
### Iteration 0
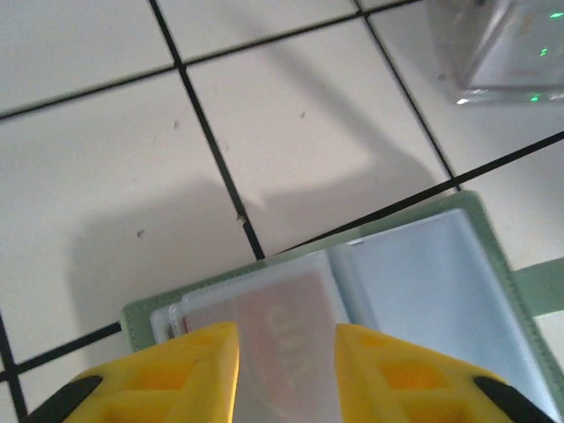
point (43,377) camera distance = 126 millimetres

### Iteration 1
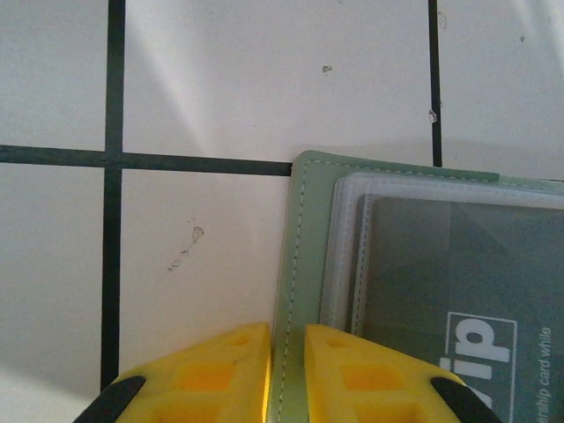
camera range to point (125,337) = 83 millimetres
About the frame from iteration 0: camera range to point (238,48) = 169 millimetres

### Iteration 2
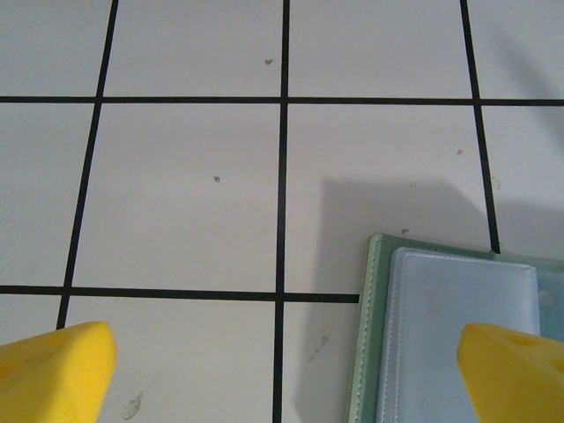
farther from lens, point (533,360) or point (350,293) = Point (350,293)

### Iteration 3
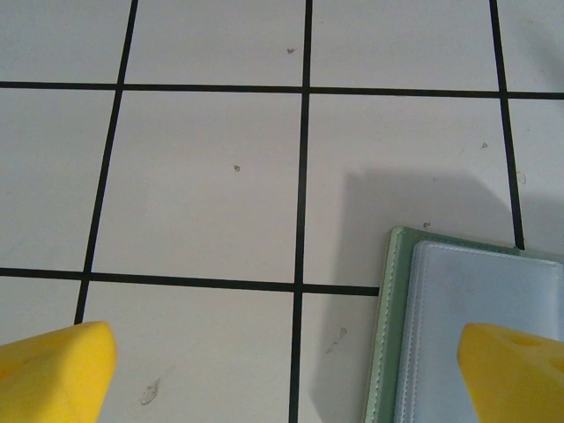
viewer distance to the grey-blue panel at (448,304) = 152 millimetres

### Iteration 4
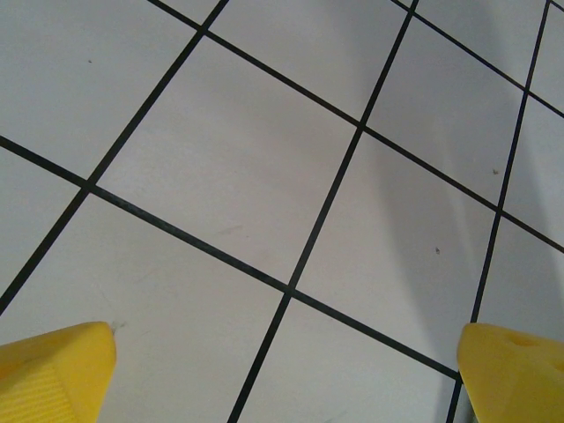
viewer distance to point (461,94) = 224 millimetres
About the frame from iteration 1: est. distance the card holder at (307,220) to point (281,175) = 15 millimetres
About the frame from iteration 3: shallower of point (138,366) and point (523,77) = Point (138,366)
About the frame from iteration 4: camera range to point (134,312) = 142 millimetres
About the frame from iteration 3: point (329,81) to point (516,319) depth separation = 31 millimetres
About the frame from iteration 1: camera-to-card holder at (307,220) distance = 98 millimetres
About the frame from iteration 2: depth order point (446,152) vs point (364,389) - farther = Point (446,152)
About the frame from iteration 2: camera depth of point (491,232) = 163 millimetres
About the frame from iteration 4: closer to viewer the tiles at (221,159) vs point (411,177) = The tiles at (221,159)
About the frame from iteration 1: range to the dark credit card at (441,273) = 93 millimetres
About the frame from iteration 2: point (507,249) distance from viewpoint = 161 millimetres
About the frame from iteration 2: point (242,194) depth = 171 millimetres
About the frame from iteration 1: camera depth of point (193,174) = 91 millimetres
